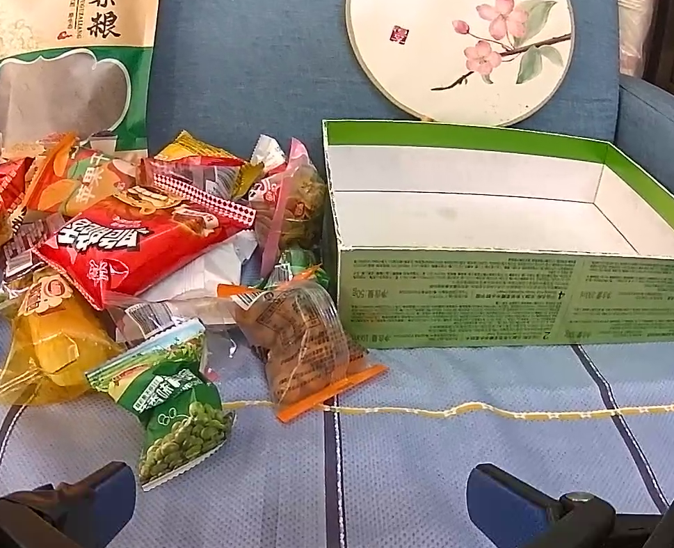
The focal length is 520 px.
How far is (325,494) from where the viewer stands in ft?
0.67

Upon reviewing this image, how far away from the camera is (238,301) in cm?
26.3

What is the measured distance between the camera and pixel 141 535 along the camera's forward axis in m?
0.18

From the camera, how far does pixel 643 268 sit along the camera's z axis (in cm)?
27.4

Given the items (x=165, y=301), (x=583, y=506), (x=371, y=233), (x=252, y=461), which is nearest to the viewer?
(x=583, y=506)

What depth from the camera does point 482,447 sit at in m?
0.23

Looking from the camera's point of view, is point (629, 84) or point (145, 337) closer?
point (145, 337)

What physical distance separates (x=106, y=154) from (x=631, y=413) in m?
0.43

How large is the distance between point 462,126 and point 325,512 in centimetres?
35.4

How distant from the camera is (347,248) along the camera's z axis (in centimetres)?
26.1

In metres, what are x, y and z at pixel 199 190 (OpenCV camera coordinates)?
(-0.087, -0.055, 0.325)

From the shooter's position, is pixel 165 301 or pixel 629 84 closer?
pixel 165 301

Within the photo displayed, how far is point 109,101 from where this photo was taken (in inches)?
15.34

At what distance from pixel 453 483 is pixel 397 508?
30mm

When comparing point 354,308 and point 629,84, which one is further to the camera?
point 629,84

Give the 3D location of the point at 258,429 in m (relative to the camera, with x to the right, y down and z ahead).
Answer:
(-0.037, 0.073, 0.236)

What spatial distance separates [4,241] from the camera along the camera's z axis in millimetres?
322

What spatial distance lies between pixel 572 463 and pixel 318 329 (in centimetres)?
14.5

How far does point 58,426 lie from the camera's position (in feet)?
0.72

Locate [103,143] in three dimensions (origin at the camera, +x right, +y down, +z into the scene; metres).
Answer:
(-0.194, -0.115, 0.398)

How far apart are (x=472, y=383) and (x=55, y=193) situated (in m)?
0.32

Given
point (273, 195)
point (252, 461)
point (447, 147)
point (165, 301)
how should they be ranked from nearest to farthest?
point (252, 461)
point (165, 301)
point (273, 195)
point (447, 147)

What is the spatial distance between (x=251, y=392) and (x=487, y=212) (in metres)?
0.29
